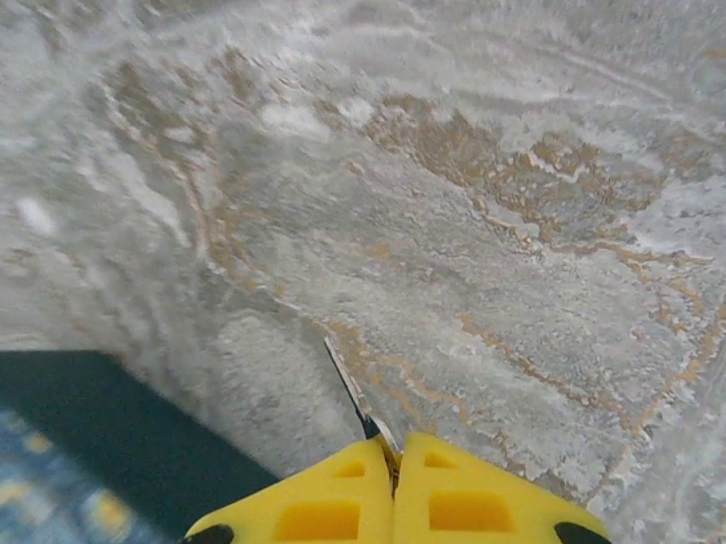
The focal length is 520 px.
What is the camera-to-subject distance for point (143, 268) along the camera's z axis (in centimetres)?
26.0

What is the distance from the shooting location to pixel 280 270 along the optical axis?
0.235 meters

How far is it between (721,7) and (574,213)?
9.6cm

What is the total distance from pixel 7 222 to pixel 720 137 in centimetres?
34.7

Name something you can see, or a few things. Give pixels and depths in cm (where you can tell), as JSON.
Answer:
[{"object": "key", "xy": [348, 387]}, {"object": "box", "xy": [52, 471], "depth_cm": 16.3}]

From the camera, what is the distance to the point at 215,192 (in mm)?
252

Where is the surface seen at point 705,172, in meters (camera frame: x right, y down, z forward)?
(0.125, -0.037, 0.183)

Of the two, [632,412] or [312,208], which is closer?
[632,412]

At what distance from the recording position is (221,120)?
0.257 meters

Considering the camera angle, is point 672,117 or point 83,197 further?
point 83,197

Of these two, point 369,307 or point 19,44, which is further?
point 19,44

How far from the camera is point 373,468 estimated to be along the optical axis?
3.09 inches

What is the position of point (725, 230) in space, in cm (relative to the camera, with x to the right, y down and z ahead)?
(13.0, -1.5, 17.9)

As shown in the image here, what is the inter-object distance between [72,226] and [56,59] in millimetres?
103

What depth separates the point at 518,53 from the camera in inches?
8.38

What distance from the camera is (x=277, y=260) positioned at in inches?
9.29

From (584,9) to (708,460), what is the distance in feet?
0.583

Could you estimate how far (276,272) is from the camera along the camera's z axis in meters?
0.235
